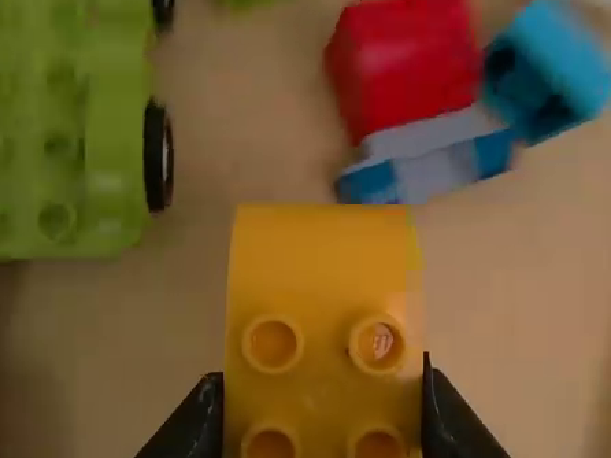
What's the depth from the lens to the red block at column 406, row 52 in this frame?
About 0.120 m
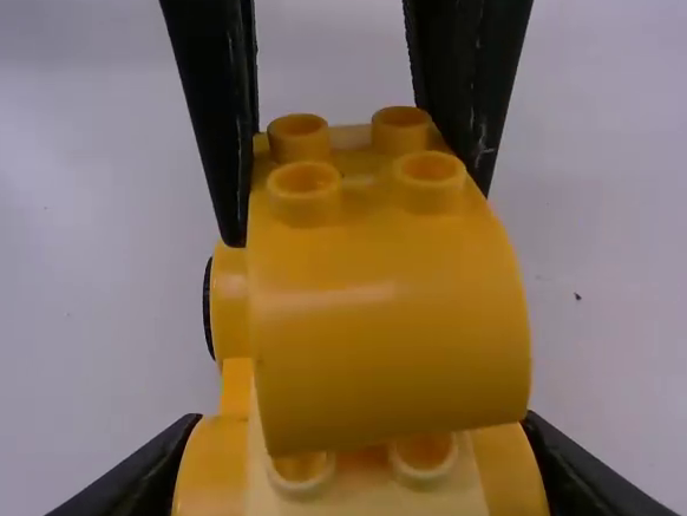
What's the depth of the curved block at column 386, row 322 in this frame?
About 0.053 m
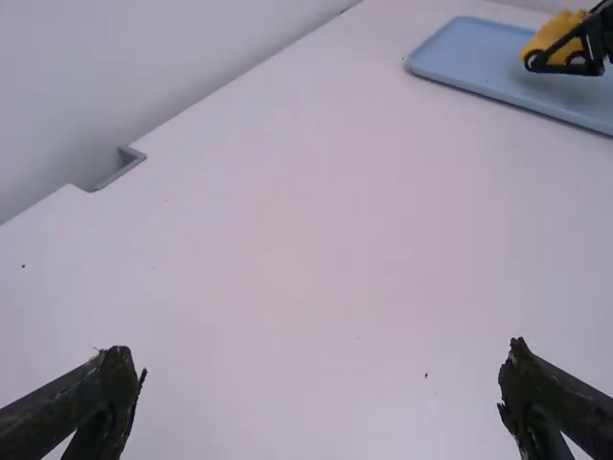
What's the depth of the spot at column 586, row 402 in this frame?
About 0.067 m
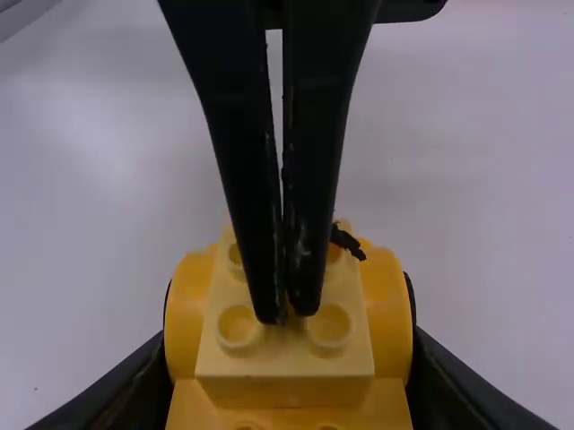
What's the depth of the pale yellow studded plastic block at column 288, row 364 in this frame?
About 0.062 m
